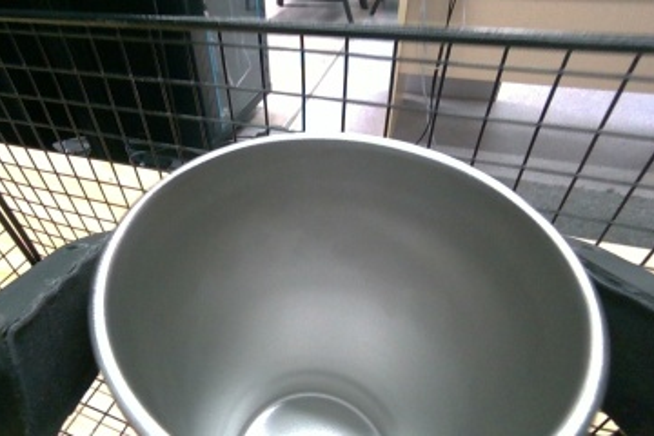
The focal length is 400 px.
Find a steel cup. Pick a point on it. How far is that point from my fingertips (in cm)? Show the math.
Where the fingertips would meet: pixel (319, 240), depth ≈ 11.2 cm
Steel cup: pixel (340, 291), depth ≈ 12.5 cm
Ahead = object depth − fingertip depth = 12.5 − 11.2 = 1.3 cm
Right of the fingertips ≈ 0.8 cm
Down from the fingertips ≈ 1.7 cm
Total distance = √(ahead² + right² + down²) = √(1.3² + 0.8² + 1.7²) = 2.3 cm
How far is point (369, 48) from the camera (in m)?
2.475
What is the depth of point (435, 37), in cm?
9.5
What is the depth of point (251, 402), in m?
0.126
